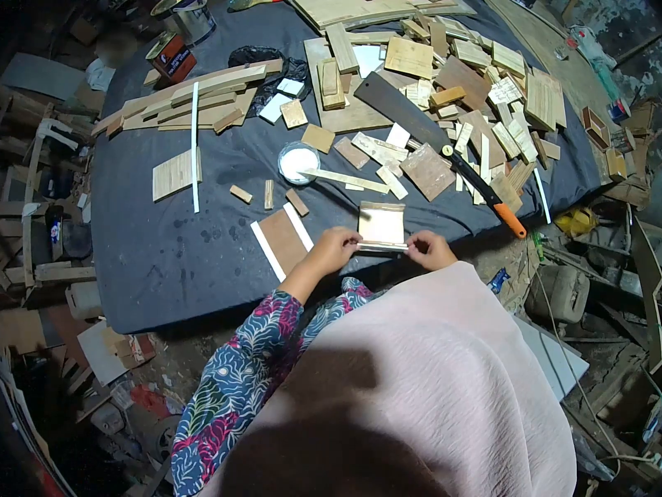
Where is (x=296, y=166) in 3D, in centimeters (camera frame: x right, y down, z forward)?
(-7.6, -17.6, 52.7)

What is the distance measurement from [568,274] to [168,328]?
2352 millimetres

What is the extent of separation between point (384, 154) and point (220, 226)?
42.4cm

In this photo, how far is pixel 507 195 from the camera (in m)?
0.522

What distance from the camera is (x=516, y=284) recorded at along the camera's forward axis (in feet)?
3.992

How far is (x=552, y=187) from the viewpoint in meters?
0.529

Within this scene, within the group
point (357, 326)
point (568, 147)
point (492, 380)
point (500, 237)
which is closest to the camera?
point (492, 380)

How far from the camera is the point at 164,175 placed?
22.46 inches

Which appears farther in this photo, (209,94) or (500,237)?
(500,237)

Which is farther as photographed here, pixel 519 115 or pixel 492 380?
pixel 519 115

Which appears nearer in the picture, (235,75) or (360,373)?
(360,373)

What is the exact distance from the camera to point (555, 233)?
122.2 cm

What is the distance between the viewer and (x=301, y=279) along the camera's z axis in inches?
16.31

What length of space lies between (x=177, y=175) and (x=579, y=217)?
1.987 m

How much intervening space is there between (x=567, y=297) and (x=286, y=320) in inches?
54.09

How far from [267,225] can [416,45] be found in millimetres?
611

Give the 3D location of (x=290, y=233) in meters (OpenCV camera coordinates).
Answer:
(-0.087, -0.031, 0.546)

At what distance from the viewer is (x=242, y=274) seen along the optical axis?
1.835 feet

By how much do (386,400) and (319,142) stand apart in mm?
527

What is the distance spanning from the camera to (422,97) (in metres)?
0.518

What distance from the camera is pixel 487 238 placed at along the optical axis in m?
1.222

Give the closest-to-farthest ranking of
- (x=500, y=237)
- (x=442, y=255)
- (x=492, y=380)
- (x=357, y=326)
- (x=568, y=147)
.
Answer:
(x=492, y=380) < (x=357, y=326) < (x=442, y=255) < (x=568, y=147) < (x=500, y=237)

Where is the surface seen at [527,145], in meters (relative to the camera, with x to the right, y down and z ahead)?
(0.536, -0.288, 0.503)
